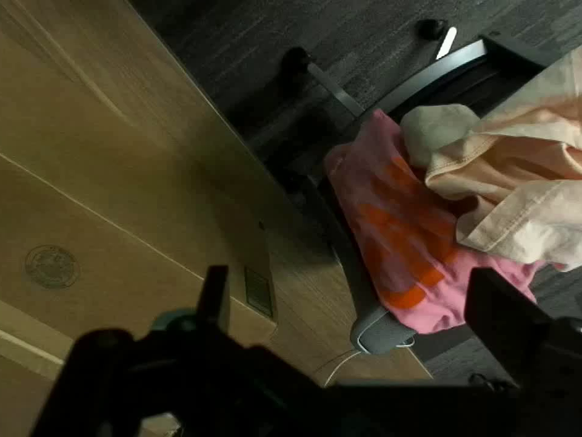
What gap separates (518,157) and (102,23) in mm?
514

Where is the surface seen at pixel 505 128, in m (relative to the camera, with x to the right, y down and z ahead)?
(0.160, -0.067, 0.345)

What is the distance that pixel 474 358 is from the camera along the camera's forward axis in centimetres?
196.7

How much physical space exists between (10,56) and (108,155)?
0.570ft

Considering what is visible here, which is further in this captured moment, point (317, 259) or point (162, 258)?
point (317, 259)

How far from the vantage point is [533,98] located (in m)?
0.352

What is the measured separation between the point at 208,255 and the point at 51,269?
0.161 meters

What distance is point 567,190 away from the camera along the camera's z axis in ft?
1.047

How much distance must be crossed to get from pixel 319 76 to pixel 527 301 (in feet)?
4.034

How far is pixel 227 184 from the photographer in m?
0.696

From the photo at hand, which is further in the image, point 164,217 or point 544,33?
point 544,33

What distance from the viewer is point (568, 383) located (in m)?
0.089

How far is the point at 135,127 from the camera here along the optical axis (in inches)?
24.90

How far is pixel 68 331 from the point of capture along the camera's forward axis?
460 mm

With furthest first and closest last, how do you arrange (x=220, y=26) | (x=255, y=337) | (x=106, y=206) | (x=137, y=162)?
1. (x=220, y=26)
2. (x=137, y=162)
3. (x=255, y=337)
4. (x=106, y=206)

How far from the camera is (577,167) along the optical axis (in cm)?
32.5

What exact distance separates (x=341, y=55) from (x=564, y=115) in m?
1.099

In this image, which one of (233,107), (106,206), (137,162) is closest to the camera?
(106,206)

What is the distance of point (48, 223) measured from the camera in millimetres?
402

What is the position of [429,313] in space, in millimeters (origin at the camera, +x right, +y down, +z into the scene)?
(119, 82, 391)

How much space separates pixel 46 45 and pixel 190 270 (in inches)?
14.82

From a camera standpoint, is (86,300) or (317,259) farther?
(317,259)

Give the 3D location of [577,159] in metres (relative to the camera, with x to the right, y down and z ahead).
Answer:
(0.205, -0.042, 0.332)
